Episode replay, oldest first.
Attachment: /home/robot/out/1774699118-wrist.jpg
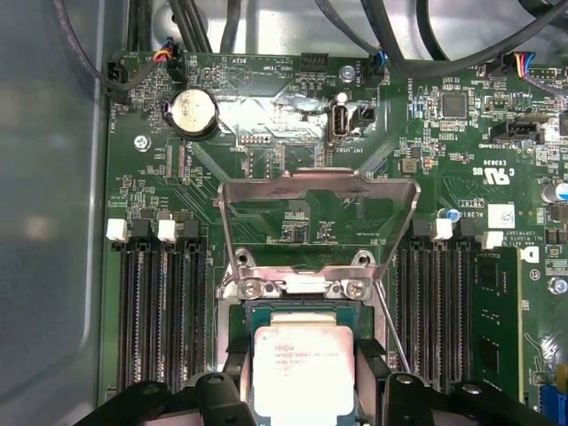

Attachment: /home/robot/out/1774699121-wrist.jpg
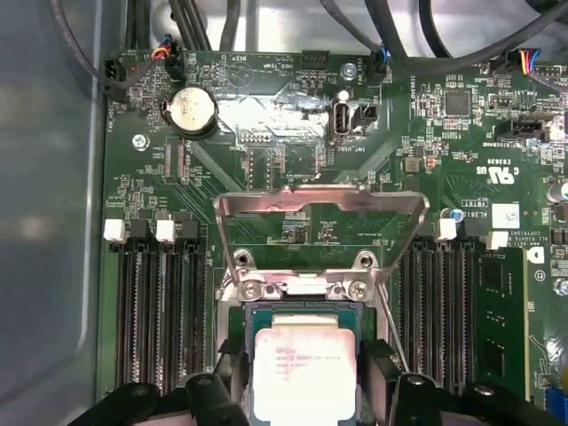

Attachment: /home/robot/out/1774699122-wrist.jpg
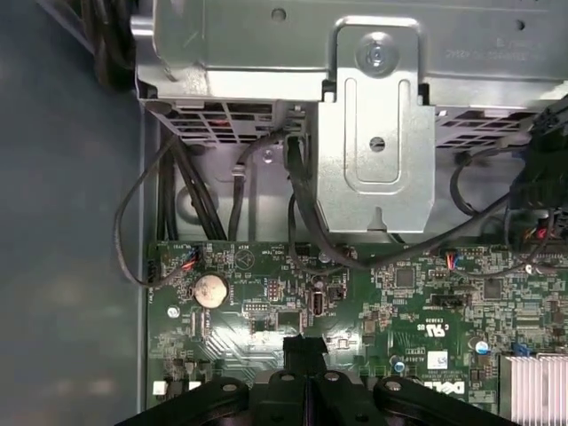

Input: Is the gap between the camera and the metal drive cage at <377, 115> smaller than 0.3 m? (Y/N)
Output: Y
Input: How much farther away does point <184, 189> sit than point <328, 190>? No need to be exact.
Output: Roughly 0.10 m farther from the camera.
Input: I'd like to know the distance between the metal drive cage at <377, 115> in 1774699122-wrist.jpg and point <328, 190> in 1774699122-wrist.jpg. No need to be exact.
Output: Just about 0.04 m.
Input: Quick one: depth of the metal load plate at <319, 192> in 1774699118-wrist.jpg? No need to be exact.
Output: Close to 0.16 m.
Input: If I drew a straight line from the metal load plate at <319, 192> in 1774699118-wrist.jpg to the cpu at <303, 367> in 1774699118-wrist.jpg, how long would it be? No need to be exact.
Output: Just about 0.08 m.
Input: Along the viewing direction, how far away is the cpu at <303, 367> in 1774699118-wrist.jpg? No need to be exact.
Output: 0.15 m.
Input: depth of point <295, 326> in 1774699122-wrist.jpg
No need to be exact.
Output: It's about 0.22 m away.
